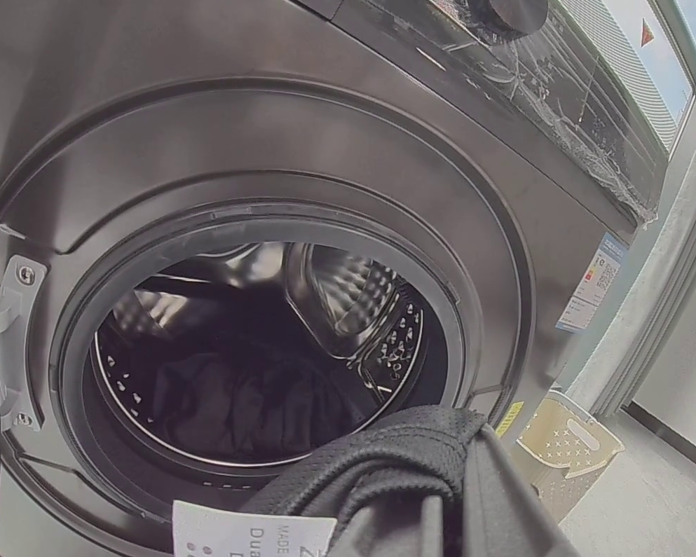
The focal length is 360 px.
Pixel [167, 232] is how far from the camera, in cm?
About 19.6 cm.
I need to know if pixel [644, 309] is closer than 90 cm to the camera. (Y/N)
N.
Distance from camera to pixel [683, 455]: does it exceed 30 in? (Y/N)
Y.
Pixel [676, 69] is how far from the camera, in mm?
Somewhere near 1163 mm.
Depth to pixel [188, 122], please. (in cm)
About 17.7 cm from the camera.
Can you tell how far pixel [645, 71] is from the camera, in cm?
Close to 114.4 cm.
